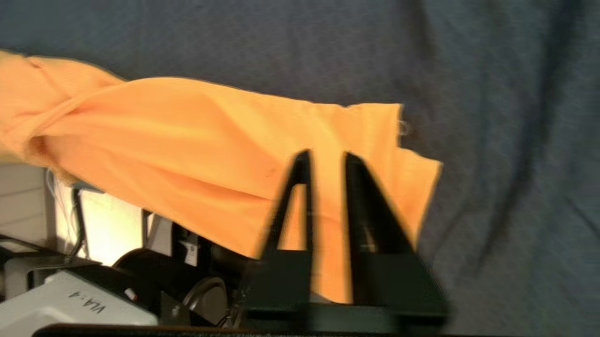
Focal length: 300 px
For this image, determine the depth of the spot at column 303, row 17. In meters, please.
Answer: The camera is 0.194 m from the spot at column 303, row 17.
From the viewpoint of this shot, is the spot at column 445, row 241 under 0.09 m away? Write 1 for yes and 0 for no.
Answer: 0
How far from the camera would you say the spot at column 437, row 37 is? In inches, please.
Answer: I'd say 6.4 in.
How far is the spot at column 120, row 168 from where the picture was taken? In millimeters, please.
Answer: I'd estimate 288 mm.
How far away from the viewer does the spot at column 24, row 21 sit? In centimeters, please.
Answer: The depth is 29.1 cm.
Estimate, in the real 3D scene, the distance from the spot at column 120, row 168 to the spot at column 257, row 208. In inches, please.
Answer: That's roughly 6.4 in.
